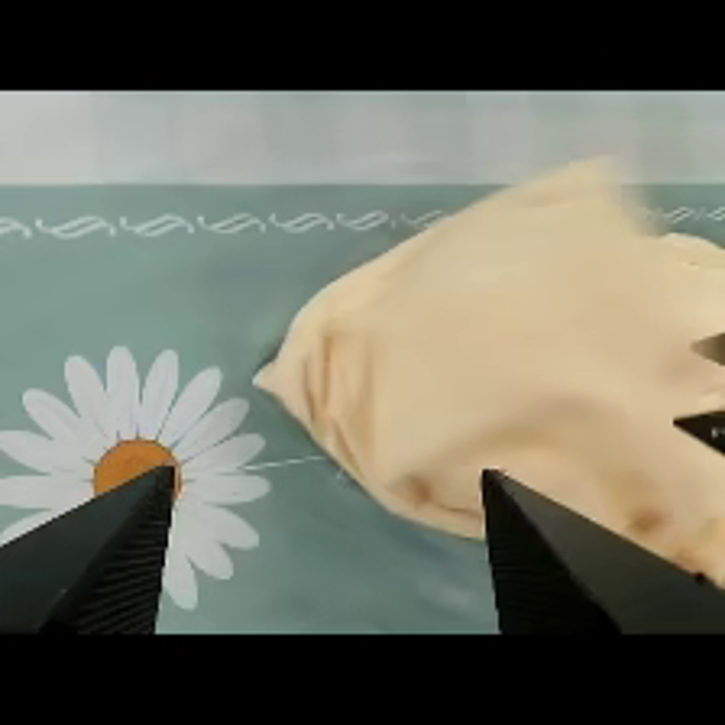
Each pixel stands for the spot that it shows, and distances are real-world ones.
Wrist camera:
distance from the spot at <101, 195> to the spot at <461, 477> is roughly 21.7 cm
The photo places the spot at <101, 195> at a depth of 33.7 cm.
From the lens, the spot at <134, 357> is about 34.0 cm away.
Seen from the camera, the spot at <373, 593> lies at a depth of 38.5 cm.
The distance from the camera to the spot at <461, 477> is 39.3 cm.
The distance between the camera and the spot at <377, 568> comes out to 38.5 cm.
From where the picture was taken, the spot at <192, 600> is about 34.8 cm away.
